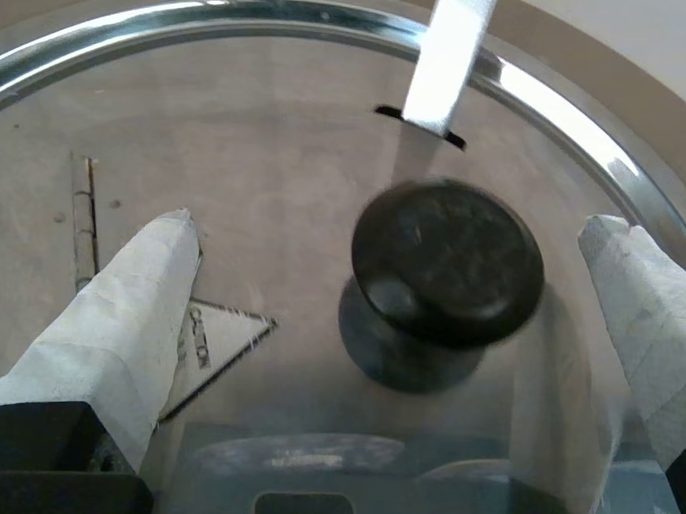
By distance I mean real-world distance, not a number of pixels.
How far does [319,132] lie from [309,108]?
1.2cm

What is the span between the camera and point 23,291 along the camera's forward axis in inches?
4.15

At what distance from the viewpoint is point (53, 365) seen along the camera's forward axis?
0.062 meters

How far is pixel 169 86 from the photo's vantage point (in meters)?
0.167

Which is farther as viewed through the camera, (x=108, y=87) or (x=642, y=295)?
(x=108, y=87)

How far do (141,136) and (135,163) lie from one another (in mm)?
11

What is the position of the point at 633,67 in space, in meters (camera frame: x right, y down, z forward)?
(0.115, -0.075, 0.200)

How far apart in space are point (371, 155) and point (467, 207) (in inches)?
1.97

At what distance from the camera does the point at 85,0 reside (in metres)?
0.171

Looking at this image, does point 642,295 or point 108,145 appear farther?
point 108,145

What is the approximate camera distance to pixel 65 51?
0.165 metres

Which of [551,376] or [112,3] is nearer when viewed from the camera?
[551,376]

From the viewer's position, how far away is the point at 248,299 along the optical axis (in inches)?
5.24

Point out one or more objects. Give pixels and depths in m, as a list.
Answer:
- hinge [80,208]: 0.140 m
- black knob [448,263]: 0.112 m

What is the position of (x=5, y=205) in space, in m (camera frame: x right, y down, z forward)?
(-0.091, -0.014, 0.137)

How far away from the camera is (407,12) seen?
0.194 meters

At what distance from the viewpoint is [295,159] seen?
6.18 inches
